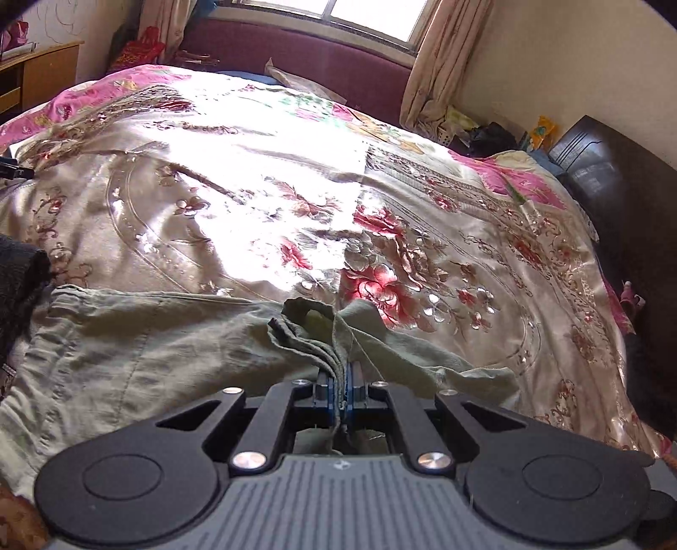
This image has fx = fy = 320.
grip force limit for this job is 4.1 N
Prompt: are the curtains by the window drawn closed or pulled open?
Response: they're pulled open, letting daylight in.

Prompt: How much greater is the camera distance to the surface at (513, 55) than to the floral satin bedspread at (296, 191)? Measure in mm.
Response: Approximately 997 mm

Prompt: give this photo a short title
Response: gripper pinching cloth on a bed

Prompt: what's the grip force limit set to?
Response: 4.1 N

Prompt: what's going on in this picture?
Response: a black two-fingered gripper is pinching a greyish-green piece of fabric on a bed with a shiny flowered cover, in a sunlit room.

